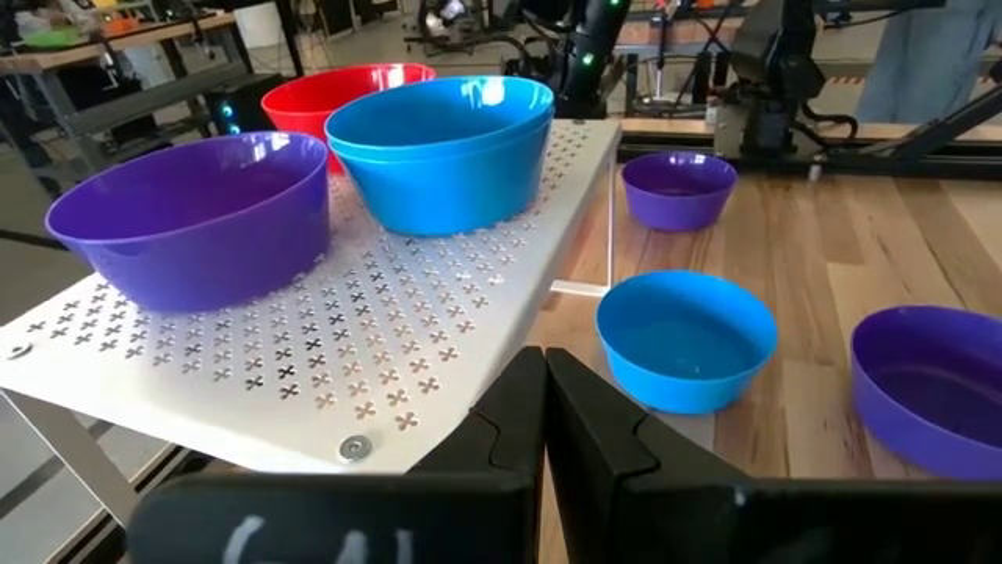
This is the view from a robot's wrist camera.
If the gripper is at the image centre, which way, left or right, must it move in the image to get away from the blue bowl at (686, 328)?
a) right
b) left
b)
In a selfie-style mirrored version of this photo, is the blue bowl at (686, 328) on the right side?
a) yes
b) no
b)
